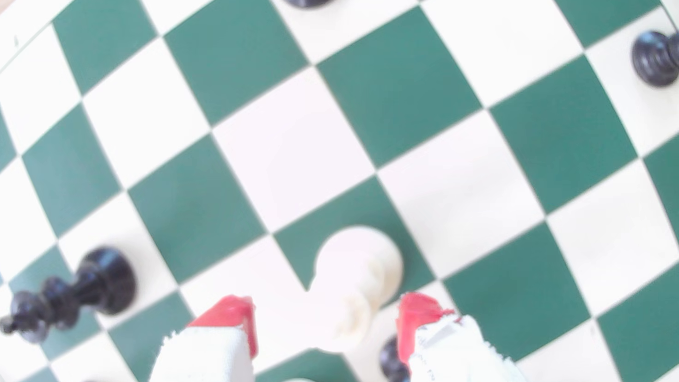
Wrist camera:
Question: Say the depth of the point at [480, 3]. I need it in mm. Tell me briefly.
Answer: The depth is 159 mm.

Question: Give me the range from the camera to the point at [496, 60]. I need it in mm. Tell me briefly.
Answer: Roughly 160 mm from the viewpoint.

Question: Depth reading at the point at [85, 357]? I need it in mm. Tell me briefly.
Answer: Depth: 187 mm.

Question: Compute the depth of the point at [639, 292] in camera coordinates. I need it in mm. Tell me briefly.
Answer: It's about 157 mm away.

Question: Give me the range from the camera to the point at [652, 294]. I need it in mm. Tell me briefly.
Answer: 157 mm.

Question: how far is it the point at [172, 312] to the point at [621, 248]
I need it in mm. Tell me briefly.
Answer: Straight line: 147 mm.

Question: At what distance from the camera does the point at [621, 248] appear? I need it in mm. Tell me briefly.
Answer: Looks like 158 mm.

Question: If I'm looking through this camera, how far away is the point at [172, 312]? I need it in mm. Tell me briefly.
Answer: 180 mm, roughly.

